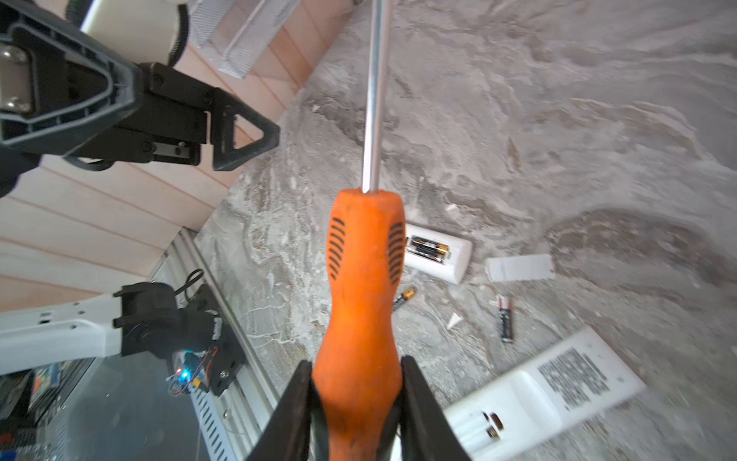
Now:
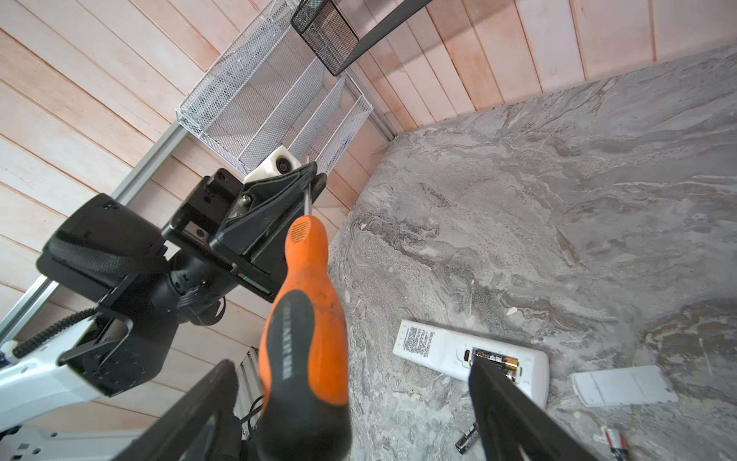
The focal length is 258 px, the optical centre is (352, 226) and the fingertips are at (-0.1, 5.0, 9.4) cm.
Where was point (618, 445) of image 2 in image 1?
[505, 306]
